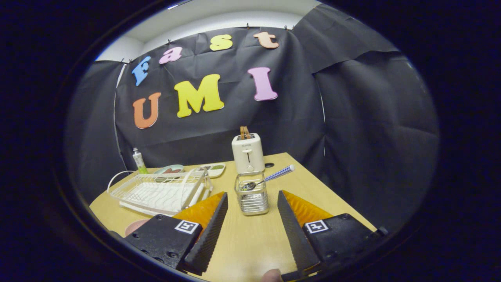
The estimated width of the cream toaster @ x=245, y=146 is 4.5 inches.
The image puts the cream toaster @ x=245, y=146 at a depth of 18.8 inches.
